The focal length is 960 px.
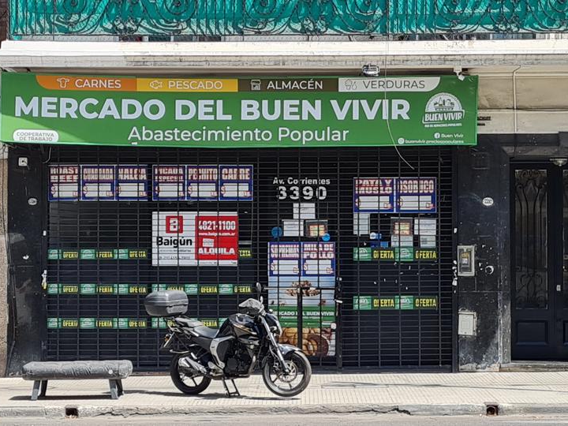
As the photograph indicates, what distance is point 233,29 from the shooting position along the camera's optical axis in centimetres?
1276

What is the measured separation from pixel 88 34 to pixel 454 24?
483 centimetres

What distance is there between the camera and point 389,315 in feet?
43.5

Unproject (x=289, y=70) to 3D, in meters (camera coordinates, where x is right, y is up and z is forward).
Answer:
(0.07, 1.88, 12.74)

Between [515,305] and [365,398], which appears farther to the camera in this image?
[515,305]

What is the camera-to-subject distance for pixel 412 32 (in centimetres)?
1268

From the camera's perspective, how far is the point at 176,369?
1127cm

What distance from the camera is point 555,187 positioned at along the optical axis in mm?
13748

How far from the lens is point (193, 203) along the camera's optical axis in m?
13.3

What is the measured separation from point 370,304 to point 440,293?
0.96m

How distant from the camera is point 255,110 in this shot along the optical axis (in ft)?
42.0

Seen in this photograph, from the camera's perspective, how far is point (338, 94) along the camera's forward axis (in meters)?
12.8

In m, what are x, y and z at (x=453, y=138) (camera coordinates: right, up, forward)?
(2.21, 0.97, 12.68)

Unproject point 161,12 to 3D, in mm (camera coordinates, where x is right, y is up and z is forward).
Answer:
(-1622, 2656, 12682)

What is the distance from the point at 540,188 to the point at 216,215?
4612 millimetres

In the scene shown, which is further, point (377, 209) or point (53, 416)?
point (377, 209)

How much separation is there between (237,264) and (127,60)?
3145mm

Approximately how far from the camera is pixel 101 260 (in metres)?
13.2

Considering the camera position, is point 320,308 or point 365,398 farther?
point 320,308

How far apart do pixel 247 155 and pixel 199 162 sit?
0.67 meters

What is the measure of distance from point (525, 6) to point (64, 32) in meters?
6.09
